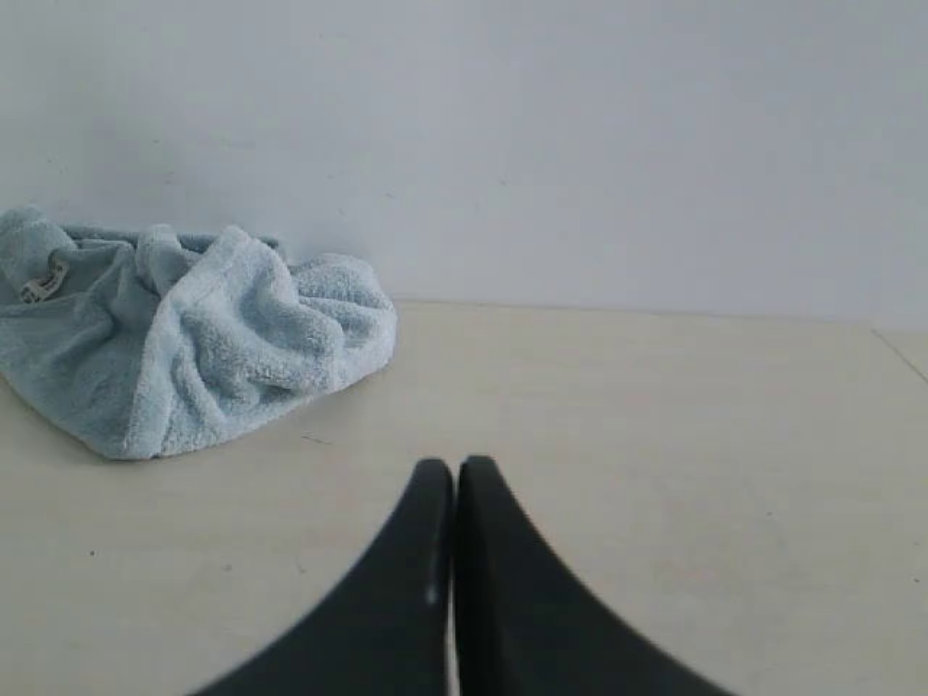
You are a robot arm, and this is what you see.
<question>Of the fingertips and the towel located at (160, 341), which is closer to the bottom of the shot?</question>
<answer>The fingertips.</answer>
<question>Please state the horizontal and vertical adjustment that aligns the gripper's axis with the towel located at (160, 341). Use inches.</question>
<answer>Left 7.2 in, down 3.8 in.</answer>
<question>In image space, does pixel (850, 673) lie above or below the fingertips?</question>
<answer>Below.</answer>
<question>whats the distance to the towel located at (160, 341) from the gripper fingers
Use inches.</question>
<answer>Roughly 14.9 in.</answer>
